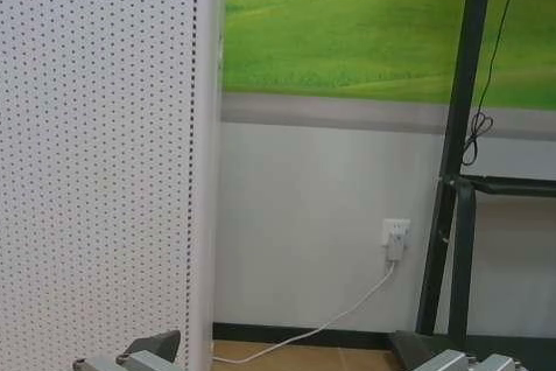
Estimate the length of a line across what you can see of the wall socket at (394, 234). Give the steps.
True size: about 12.4 cm
Edges: (393, 260), (396, 220)
Size in the image = sqrt((396 - 393)^2 + (260 - 220)^2) = 40 px
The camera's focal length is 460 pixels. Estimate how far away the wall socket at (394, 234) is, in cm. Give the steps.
Distance = focal length * true size / size in the image = 460 * 12.4 / 40 = 142.6 cm
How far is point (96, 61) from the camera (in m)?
0.793
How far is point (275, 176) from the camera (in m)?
1.369
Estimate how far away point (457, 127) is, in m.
1.190
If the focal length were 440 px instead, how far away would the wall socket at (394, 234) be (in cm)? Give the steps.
Distance = focal length * true size / size in the image = 440 * 12.4 / 40 = 136.4 cm
